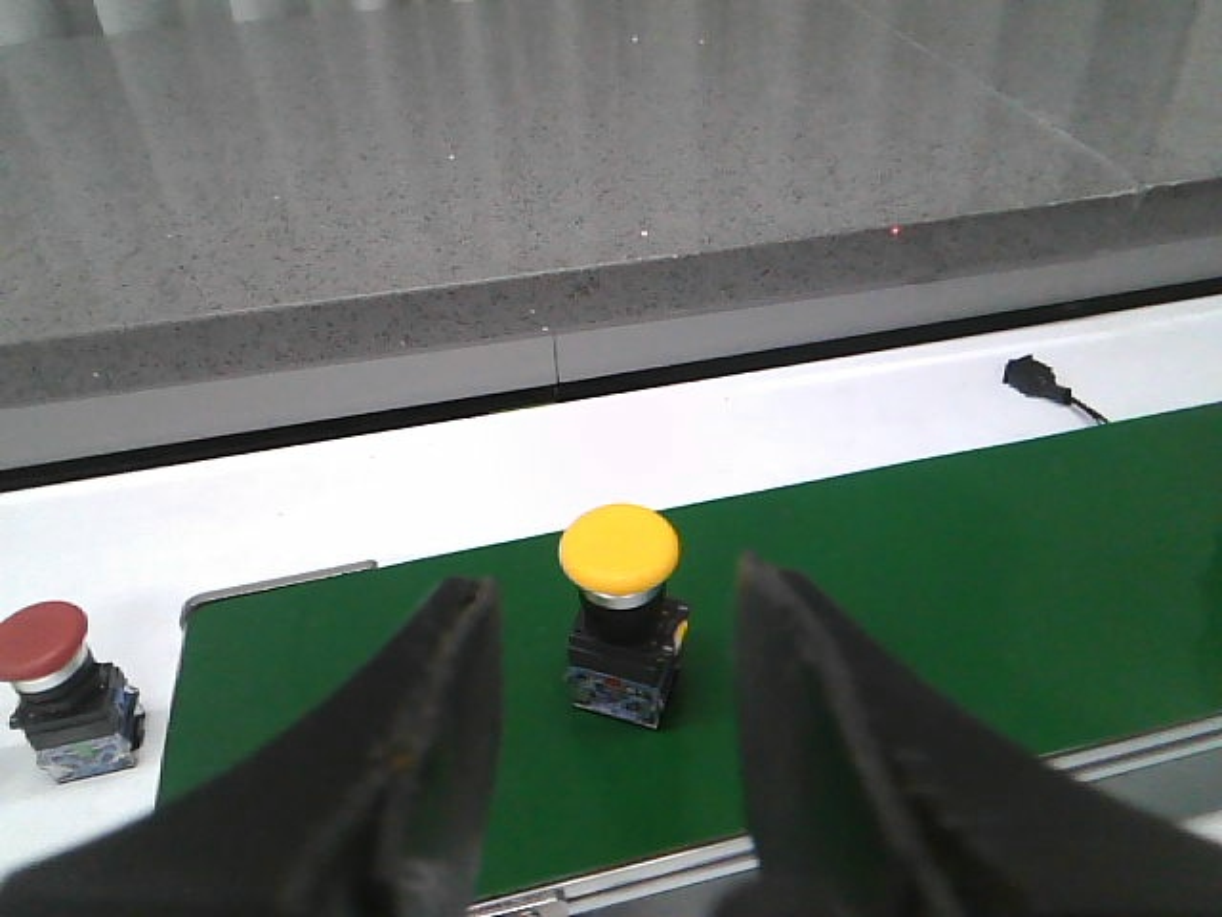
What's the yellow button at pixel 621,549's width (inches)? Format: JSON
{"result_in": 1.5}
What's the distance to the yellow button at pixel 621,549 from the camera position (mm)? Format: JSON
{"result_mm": 296}
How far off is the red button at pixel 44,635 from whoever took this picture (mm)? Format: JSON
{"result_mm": 373}
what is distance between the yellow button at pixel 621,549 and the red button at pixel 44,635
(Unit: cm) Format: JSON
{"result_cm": 24.4}
